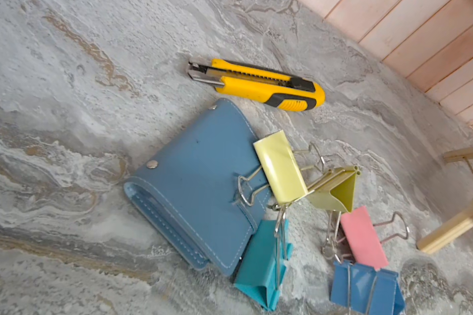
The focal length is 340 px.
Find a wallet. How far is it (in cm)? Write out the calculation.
Position in the image: (183, 188)
Endpoints: (172, 140), (252, 232)
Size in pixels = sqrt((252 - 172)^2 + (232 - 140)^2) = 122 px
True size: about 7.6 cm
Depth = focal length * true size / size in pixels = 340 * 7.6 / 122 = 21.2 cm
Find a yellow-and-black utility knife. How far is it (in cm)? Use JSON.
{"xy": [257, 83], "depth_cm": 29.2}
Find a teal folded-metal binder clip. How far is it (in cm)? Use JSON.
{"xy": [257, 278], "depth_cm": 21.1}
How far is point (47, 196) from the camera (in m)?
0.176
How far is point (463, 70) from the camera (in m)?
0.620
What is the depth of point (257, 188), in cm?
24.4
